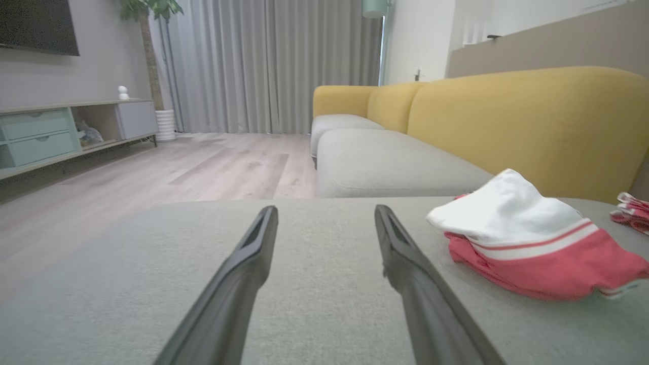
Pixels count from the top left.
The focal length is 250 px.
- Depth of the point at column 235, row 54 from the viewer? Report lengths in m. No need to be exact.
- 3.30 m
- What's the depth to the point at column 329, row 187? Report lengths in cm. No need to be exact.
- 74 cm
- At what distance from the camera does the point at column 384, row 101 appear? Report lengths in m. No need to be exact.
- 2.14 m
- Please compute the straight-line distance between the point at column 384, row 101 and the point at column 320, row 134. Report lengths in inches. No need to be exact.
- 28 in
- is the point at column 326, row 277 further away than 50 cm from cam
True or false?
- False
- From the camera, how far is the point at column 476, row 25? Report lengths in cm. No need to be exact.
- 165 cm
